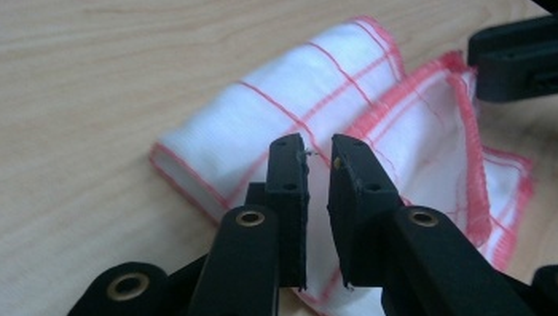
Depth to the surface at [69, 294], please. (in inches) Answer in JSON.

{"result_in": 4.3}

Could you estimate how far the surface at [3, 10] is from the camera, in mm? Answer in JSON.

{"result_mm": 168}

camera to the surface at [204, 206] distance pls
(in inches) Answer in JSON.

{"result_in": 5.2}

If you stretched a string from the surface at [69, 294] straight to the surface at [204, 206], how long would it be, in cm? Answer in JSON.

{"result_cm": 5.0}

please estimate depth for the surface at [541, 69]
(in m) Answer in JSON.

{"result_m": 0.142}

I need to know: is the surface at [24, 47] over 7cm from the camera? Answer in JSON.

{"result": true}

